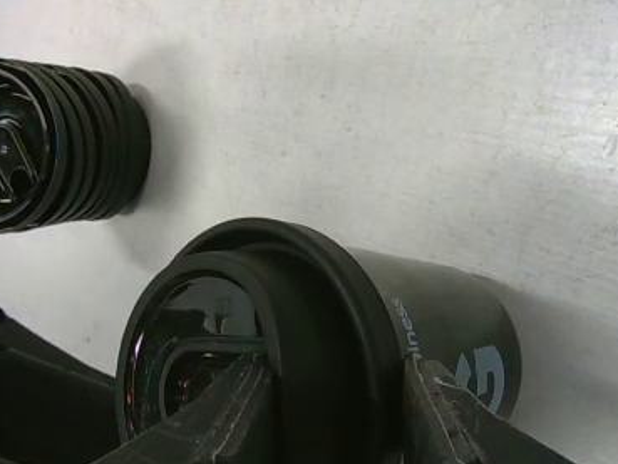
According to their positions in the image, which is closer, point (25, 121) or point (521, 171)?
point (521, 171)

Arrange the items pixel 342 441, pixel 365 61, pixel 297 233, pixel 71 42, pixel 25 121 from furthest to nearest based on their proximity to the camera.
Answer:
pixel 71 42 > pixel 25 121 > pixel 365 61 > pixel 297 233 > pixel 342 441

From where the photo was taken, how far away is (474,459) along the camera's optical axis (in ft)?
0.275

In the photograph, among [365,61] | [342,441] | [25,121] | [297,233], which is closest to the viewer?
[342,441]

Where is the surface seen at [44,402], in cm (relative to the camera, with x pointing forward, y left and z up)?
(22.9, 9.1, -5.9)

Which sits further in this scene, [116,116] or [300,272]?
[116,116]

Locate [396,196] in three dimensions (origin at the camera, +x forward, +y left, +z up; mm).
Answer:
(257, -34, 14)

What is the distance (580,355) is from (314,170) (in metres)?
0.142

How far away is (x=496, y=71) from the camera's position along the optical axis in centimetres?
22.7

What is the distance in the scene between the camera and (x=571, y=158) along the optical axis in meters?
0.204

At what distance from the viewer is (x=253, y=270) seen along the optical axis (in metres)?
0.148

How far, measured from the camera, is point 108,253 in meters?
0.437

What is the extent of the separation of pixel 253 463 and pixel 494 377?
0.362 ft

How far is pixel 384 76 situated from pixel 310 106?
4.4cm

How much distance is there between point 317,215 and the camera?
0.955ft

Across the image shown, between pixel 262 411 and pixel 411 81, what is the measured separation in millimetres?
176

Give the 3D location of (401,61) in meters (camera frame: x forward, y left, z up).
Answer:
(0.260, -0.036, 0.067)

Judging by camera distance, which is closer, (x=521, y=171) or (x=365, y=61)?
(x=521, y=171)

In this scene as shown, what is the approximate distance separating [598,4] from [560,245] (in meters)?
0.075

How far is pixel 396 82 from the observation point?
261 mm

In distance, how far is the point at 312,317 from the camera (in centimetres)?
14.0

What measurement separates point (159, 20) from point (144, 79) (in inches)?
1.41

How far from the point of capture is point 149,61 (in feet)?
1.337
